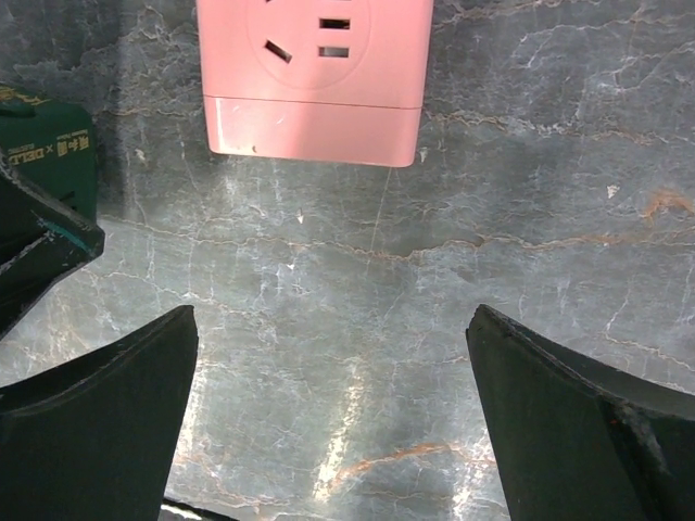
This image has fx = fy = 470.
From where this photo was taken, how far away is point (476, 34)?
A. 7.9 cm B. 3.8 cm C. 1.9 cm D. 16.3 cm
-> D. 16.3 cm
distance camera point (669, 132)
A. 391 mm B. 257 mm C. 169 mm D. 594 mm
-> C. 169 mm
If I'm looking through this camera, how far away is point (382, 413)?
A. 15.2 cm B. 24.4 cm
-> B. 24.4 cm
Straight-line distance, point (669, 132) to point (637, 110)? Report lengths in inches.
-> 0.6 in
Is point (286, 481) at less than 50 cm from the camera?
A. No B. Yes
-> B. Yes
